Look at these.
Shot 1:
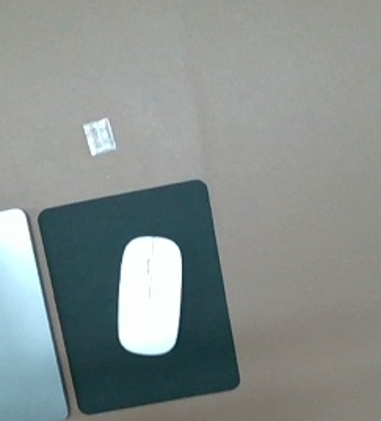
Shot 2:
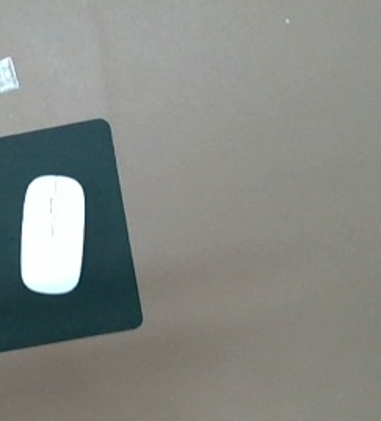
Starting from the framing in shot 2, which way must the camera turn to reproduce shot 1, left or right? left
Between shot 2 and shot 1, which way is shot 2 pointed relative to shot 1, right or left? right
